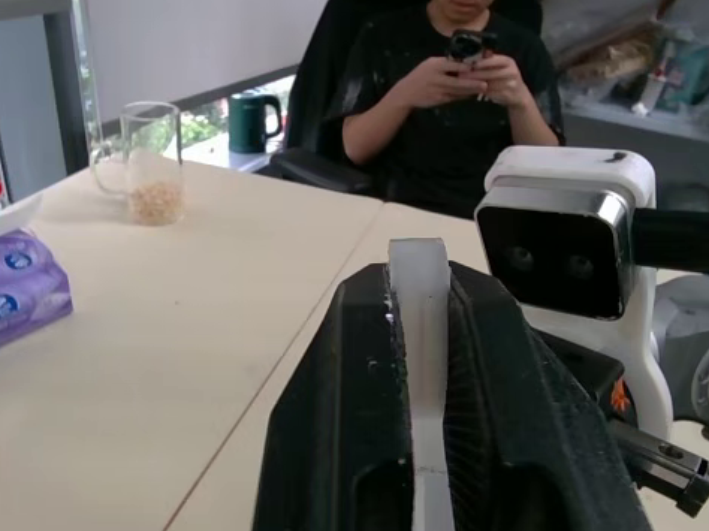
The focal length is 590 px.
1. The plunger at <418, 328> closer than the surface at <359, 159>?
yes
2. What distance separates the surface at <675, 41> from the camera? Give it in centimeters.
138.9
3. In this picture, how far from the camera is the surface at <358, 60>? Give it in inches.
46.2
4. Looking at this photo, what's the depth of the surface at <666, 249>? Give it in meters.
0.162
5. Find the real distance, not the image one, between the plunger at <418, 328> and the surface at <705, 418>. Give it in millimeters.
231
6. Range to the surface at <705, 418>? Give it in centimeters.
26.2
